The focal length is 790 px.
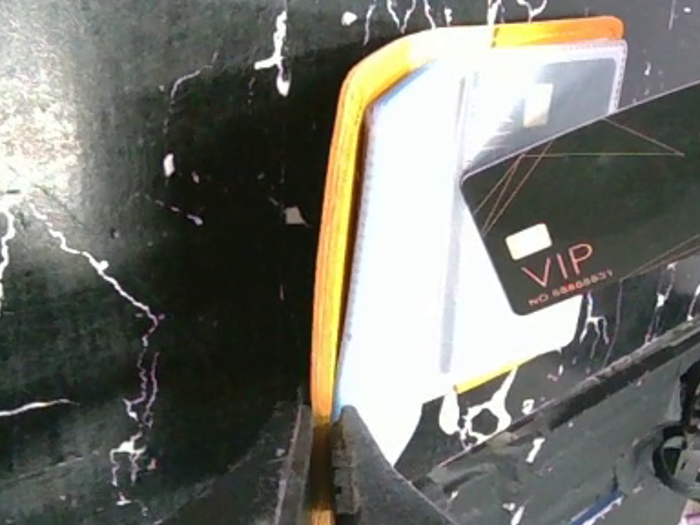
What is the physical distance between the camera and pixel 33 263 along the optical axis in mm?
136

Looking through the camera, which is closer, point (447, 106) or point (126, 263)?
point (126, 263)

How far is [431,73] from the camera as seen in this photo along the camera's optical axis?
0.164 metres

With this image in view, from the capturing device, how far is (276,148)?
0.542 ft

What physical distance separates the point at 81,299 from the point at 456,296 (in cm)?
9.9

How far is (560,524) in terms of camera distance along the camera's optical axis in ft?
1.119

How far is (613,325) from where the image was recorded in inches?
12.07

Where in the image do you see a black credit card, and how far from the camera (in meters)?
(638,177), 0.195 meters

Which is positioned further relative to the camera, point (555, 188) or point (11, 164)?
point (555, 188)

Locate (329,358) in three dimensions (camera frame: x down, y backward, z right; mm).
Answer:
(16, -134, -4)

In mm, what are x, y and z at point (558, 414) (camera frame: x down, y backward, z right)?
(59, -304, 81)

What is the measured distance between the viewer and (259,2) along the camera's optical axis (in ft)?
0.500

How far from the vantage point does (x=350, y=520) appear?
8.5 centimetres

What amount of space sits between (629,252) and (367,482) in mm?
134

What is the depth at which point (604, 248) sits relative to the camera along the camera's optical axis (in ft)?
0.678

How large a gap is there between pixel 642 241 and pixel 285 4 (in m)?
0.111

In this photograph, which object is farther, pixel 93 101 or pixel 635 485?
pixel 635 485
